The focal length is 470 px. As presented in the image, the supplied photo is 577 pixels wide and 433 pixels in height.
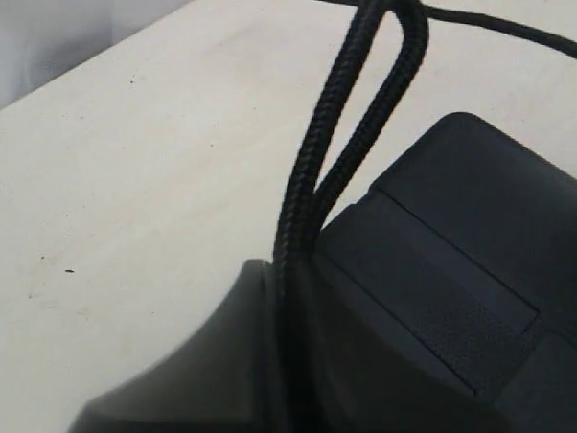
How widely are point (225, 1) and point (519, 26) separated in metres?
0.23

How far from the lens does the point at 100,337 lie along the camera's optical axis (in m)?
0.26

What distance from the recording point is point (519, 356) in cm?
16.6

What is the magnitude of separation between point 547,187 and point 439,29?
188mm

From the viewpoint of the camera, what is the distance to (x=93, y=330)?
10.14 inches

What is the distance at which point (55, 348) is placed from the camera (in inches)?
10.05

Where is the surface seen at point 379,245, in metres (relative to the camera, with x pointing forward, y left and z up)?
(0.193, -0.037, -0.012)

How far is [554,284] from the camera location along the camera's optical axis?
0.18 m

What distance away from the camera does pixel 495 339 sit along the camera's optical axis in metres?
0.17

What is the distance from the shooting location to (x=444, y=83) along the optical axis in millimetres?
311

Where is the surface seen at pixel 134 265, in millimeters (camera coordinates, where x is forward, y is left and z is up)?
(273, 88, -28)

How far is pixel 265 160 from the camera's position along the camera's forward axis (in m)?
0.30

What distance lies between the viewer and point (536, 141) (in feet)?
0.92

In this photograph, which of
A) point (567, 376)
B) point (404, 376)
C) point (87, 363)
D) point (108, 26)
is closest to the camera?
point (404, 376)

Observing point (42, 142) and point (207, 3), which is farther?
point (207, 3)

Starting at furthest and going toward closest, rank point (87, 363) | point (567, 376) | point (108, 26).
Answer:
point (108, 26), point (87, 363), point (567, 376)

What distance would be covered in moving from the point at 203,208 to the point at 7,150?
156mm

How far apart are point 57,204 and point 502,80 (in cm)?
29.7

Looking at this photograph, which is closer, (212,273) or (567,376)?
(567,376)

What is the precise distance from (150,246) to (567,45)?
30.1 centimetres

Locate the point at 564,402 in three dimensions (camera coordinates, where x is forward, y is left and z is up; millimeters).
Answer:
(160, -90, -61)

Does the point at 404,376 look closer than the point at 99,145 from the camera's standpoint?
Yes
